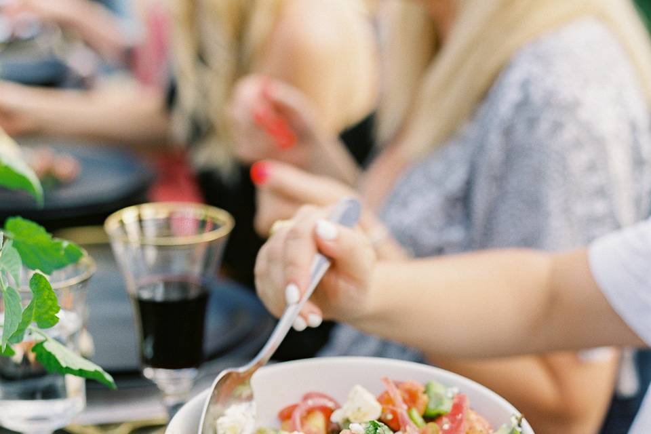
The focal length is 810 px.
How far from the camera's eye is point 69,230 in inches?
58.7

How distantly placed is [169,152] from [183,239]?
1843mm

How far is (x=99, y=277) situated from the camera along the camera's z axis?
120 cm

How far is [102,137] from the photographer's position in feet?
7.77

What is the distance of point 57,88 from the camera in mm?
2709

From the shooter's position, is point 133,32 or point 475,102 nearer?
point 475,102

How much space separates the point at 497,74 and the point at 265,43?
81 cm

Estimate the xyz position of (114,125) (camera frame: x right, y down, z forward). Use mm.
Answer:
(-622, -272, 2381)

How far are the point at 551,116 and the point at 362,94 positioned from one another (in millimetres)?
899

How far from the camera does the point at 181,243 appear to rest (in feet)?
2.52

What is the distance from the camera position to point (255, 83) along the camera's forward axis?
1535mm

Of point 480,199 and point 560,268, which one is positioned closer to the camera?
point 560,268

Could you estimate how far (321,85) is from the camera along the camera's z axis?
5.96 ft

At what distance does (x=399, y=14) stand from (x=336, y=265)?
102 cm

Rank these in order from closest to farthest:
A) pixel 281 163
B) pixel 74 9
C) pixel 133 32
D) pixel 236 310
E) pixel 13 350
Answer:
pixel 13 350 < pixel 236 310 < pixel 281 163 < pixel 74 9 < pixel 133 32

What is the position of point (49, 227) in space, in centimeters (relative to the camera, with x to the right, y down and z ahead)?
(-52, 2, 151)

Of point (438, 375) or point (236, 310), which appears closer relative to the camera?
point (438, 375)

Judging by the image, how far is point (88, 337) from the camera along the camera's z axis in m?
0.93

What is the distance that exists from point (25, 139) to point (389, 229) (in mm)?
1200

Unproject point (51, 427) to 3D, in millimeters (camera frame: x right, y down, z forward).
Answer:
(-238, 183, 699)

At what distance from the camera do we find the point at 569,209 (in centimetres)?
111

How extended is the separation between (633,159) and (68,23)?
8.08 feet

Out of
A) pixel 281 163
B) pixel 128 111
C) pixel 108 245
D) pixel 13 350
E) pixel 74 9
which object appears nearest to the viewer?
pixel 13 350
